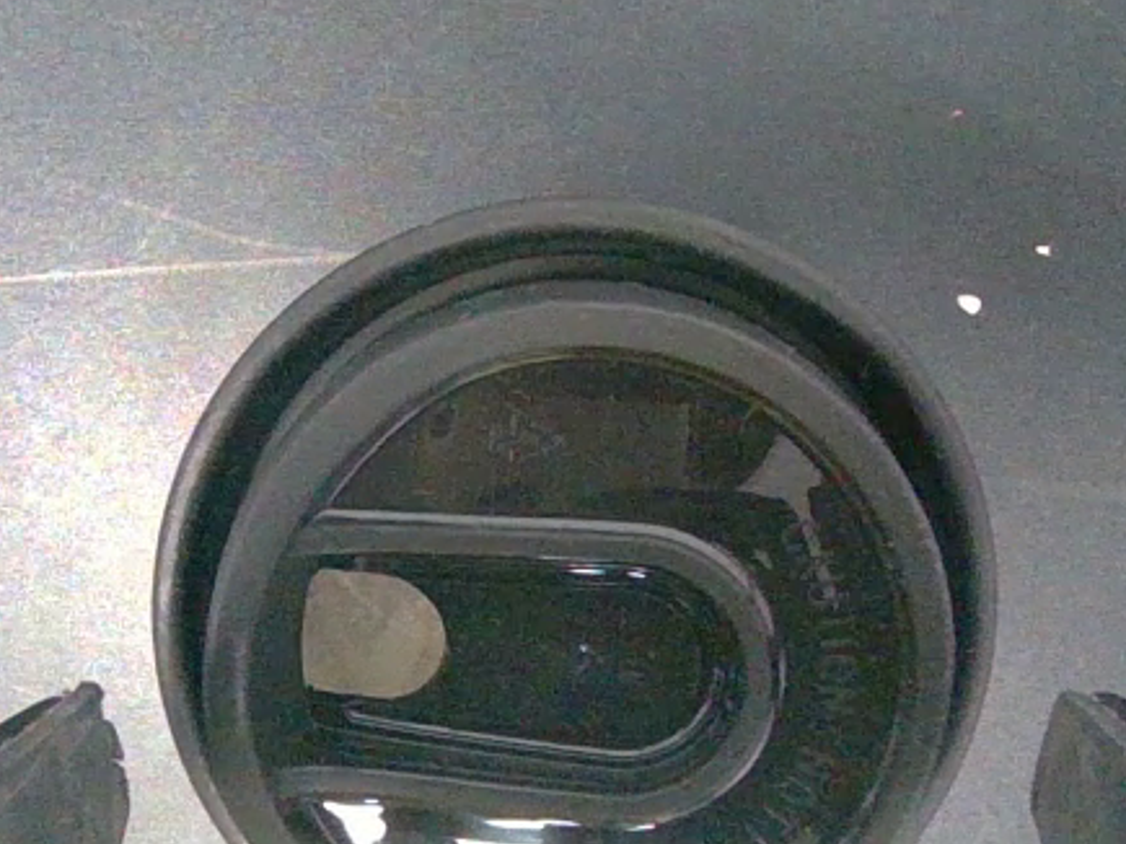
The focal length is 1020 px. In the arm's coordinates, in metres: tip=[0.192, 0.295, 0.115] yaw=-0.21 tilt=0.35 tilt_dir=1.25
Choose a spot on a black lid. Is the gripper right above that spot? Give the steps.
Black lid: pixel (575, 607)
Where the gripper would land: (580, 743)
Gap right in the picture ≈ 0.000 m
Gap up in the picture ≈ 0.013 m
Picture right, in the arm's axes = (cos(yaw), sin(yaw)) = (cos(-0.21), sin(-0.21)) = (0.978, -0.208)
Picture up, in the arm's axes = (-sin(yaw), cos(yaw)) = (0.208, 0.978)
Move = gap right * picture right + gap up * picture up = 0.000 * (0.978, -0.208) + 0.013 * (0.208, 0.978) = (0.003, 0.013) m
Target = tip + move = (0.192, 0.295) + (0.003, 0.013) = (0.195, 0.308) m
Distance to move = sqrt(0.003^2 + 0.013^2) = 0.013 m
Lined up (within 0.02 m)? 0.013 < 0.02, so yes
